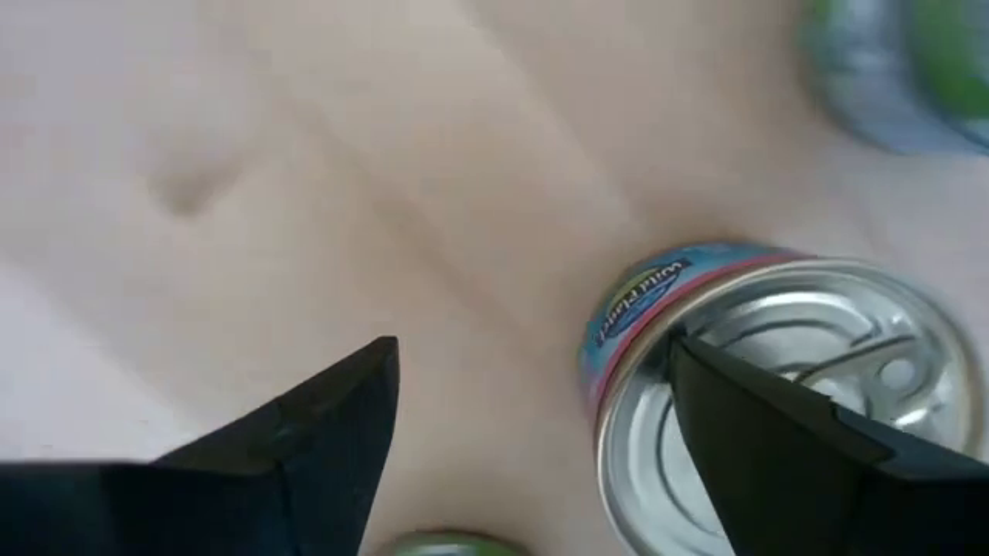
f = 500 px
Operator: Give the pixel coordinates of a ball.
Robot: I can't see the ball here.
